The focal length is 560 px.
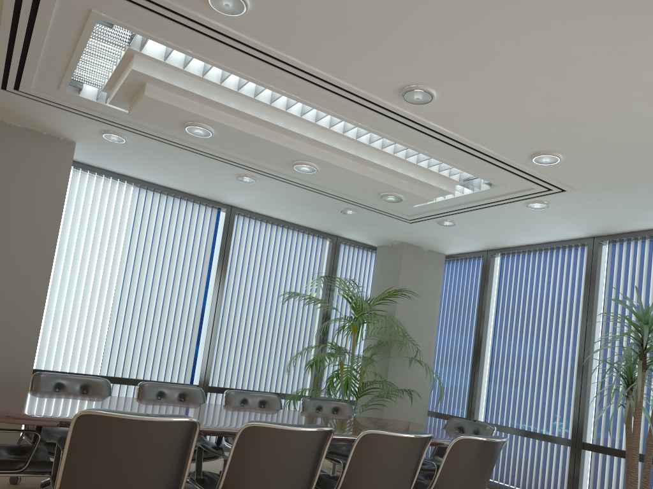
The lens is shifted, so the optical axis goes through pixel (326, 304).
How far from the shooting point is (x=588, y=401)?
238 inches

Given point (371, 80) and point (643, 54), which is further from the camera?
point (371, 80)

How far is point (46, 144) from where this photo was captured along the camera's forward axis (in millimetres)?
5337

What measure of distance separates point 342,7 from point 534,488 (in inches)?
221

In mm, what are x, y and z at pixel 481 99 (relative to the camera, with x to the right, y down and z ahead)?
(993, -1316, 3612)

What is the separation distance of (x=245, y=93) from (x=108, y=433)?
251 cm

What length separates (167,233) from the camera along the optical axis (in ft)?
22.2

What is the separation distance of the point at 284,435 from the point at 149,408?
50.8 inches

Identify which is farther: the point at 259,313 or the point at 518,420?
the point at 259,313

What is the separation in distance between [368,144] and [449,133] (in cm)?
72

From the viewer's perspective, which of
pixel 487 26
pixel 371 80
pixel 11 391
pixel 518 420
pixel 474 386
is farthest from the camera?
pixel 474 386

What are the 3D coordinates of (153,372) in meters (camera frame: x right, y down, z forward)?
(-2.03, 0.80, 6.59)

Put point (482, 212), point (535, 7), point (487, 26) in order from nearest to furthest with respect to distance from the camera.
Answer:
point (535, 7) → point (487, 26) → point (482, 212)

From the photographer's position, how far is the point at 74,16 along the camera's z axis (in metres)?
3.29

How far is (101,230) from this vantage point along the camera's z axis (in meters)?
6.33

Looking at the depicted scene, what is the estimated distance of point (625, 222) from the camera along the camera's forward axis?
5650 mm

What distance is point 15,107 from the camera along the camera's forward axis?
4.81 m

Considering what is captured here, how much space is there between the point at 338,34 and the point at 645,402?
4.69 m

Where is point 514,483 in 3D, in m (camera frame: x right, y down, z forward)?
(2.26, 2.16, 6.78)

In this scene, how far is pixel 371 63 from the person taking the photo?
3360mm

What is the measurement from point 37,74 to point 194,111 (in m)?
1.23

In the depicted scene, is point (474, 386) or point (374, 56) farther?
point (474, 386)

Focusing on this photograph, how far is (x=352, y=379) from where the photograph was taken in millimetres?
7383
